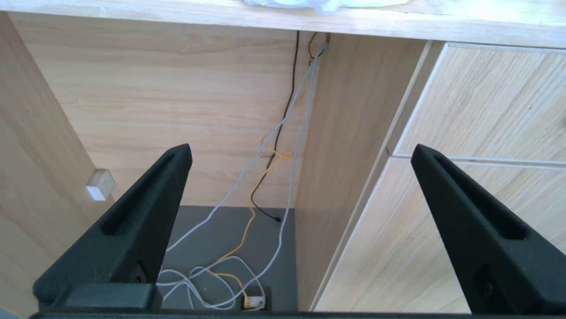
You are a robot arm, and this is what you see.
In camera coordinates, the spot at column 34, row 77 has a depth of 79.3 cm.
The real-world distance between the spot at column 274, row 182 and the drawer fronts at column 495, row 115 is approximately 87.2 cm.
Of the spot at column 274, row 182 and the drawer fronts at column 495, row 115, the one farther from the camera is the spot at column 274, row 182.
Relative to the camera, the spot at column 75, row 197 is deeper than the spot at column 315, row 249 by 22.3 cm.
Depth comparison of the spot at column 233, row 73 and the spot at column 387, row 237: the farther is the spot at column 233, row 73.
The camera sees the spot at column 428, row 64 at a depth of 26.8 cm.
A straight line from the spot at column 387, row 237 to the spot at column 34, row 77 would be 96.9 cm long.
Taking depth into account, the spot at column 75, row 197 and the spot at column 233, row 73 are 68.2 cm apart.
